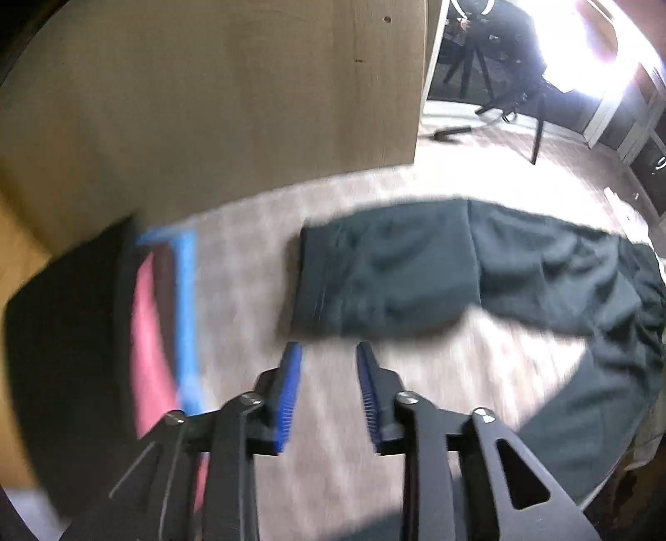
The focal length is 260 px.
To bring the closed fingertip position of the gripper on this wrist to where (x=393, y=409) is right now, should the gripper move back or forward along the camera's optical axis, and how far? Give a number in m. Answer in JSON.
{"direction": "back", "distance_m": 0.057}

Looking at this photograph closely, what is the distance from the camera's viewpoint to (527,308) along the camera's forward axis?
8.51 inches

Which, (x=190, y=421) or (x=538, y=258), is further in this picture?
(x=538, y=258)

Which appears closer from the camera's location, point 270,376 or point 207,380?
point 270,376

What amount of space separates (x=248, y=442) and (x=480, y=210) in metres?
0.320

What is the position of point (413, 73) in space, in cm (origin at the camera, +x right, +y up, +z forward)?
(9.0, 22.3, 19.7)

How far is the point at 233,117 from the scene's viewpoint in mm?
194

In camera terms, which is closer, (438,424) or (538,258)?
(438,424)

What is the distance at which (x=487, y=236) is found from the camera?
24.9cm

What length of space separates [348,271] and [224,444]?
0.606 feet

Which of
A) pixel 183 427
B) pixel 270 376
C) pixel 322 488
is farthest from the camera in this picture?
pixel 322 488

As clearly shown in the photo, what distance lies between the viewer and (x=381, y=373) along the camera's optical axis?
92mm

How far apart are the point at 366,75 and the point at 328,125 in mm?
69

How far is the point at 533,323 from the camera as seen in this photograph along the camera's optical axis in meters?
0.213

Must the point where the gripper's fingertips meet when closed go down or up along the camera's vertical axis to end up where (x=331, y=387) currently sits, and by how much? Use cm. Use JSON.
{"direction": "down", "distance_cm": 5.6}

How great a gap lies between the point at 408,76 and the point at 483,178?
0.208 meters

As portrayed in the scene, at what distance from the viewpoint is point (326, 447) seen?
0.184 metres

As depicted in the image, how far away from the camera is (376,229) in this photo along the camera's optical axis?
24.5 centimetres

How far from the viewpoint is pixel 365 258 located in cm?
23.1

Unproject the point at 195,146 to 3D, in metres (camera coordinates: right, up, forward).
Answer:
(-0.134, 0.134, 0.204)

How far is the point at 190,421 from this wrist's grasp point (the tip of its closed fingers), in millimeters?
80

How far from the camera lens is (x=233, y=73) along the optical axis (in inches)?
6.24

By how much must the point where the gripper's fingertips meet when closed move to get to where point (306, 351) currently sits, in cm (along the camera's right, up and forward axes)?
(-2.1, -2.7, 8.9)

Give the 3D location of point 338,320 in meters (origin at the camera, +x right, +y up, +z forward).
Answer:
(0.006, -0.033, 0.214)

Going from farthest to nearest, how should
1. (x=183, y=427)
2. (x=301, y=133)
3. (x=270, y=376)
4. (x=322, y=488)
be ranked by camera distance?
(x=301, y=133)
(x=322, y=488)
(x=270, y=376)
(x=183, y=427)

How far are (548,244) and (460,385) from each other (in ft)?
0.717

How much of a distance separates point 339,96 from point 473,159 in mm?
270
